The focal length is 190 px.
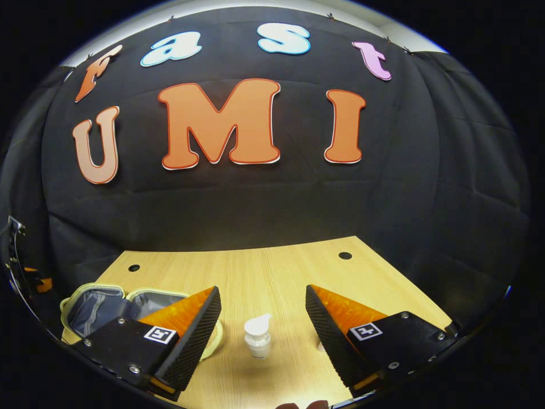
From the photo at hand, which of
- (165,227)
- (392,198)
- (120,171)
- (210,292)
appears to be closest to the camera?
(210,292)

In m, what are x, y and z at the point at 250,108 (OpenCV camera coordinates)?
(-0.055, -0.308, 0.448)

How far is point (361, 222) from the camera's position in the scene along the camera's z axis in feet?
2.376

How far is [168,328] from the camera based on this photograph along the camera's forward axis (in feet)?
0.226

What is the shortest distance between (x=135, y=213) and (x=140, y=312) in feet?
1.301

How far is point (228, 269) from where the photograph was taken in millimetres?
572

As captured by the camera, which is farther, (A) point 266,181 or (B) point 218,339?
(A) point 266,181

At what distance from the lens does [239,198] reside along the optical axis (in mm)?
578

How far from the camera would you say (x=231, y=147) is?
0.494 m

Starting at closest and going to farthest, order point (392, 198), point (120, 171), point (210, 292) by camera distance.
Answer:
point (210, 292)
point (120, 171)
point (392, 198)

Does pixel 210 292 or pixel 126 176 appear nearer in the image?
pixel 210 292

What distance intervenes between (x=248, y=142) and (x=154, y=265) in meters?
0.608

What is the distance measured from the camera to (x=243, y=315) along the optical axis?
384mm

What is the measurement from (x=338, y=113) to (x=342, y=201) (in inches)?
14.14

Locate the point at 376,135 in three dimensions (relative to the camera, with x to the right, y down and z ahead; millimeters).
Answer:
(391, -290, 556)

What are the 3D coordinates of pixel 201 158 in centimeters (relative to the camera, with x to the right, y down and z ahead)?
(-20.6, -15.6, 49.2)

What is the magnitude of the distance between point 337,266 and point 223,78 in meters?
0.755

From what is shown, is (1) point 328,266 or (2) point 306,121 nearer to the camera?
(2) point 306,121

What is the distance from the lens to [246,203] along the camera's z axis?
0.591 m

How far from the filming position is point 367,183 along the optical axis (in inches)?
25.03

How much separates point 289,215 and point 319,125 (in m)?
0.360

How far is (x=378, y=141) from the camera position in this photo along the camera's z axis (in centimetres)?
56.8

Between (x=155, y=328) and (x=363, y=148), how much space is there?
0.706 metres
